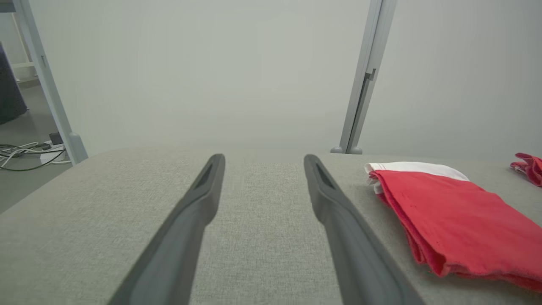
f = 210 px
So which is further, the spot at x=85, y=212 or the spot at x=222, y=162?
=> the spot at x=85, y=212
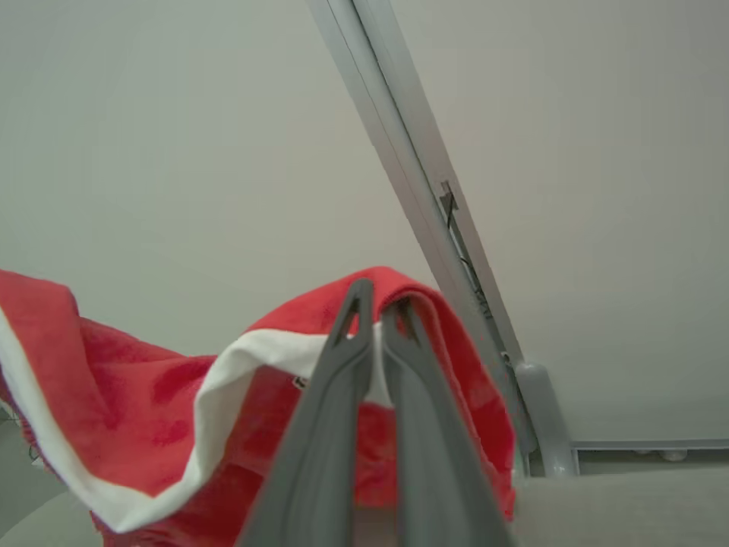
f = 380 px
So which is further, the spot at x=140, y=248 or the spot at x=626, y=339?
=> the spot at x=140, y=248
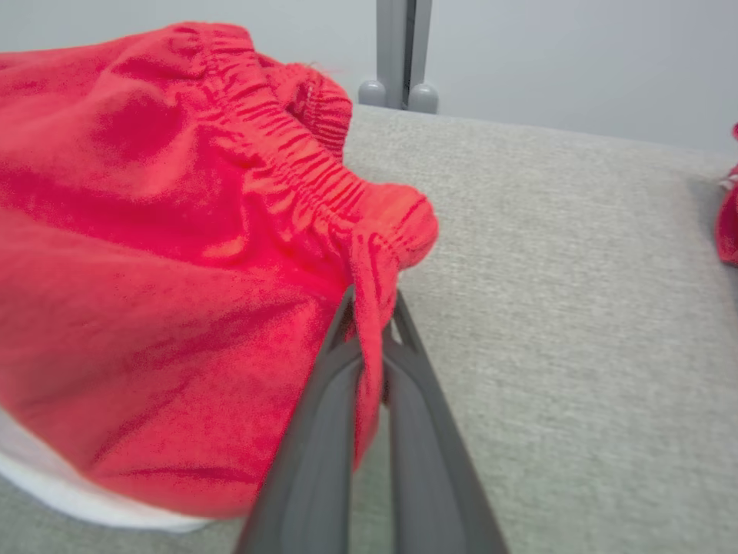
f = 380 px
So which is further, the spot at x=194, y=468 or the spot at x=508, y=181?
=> the spot at x=508, y=181
